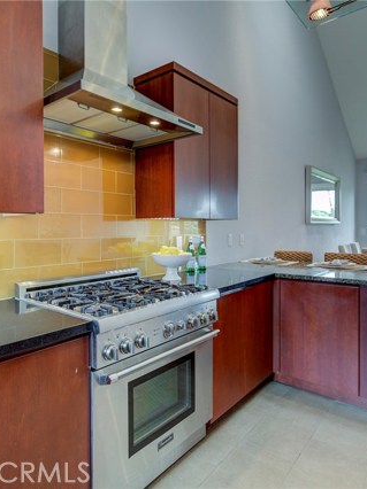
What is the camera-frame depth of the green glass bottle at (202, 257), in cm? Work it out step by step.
Edges: (202, 237), (201, 272)
Real size across the line of sight: about 28.4 cm
Size in the image = sqrt((202 - 201)^2 + (272 - 237)^2) = 35 px
Focal length: about 360 px
Depth = focal length * real size / size in the image = 360 * 28.4 / 35 = 292.1 cm
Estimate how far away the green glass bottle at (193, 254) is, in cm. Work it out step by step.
Edges: (192, 237), (190, 275)
Real size across the line of sight: about 27.7 cm
Size in the image = sqrt((192 - 190)^2 + (275 - 237)^2) = 38 px
Depth = focal length * real size / size in the image = 360 * 27.7 / 38 = 262.4 cm
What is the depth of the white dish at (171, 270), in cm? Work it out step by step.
Edges: (151, 256), (191, 256)
Real size across the line of sight: about 25.1 cm
Size in the image = 191 - 151 = 40 px
Depth = focal length * real size / size in the image = 360 * 25.1 / 40 = 225.9 cm
